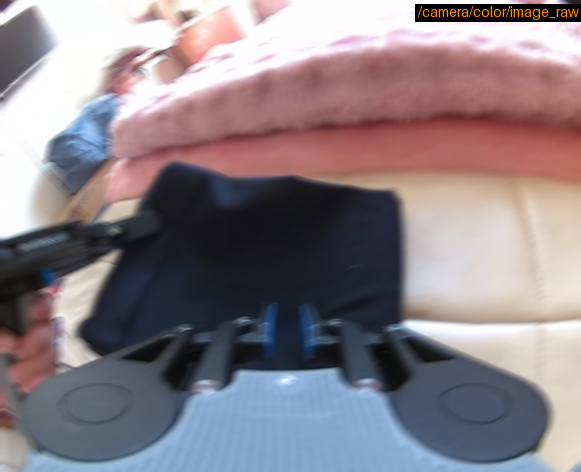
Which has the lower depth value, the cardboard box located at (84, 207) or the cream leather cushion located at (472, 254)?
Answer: cream leather cushion
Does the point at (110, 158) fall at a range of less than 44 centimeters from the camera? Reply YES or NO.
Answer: NO
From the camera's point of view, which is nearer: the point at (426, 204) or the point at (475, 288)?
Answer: point at (475, 288)
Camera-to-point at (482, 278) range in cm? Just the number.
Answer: 16.3
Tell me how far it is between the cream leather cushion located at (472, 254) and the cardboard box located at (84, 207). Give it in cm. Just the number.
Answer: 135.3
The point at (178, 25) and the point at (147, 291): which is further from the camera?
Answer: point at (178, 25)
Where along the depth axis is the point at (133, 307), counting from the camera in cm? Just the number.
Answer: 16.2
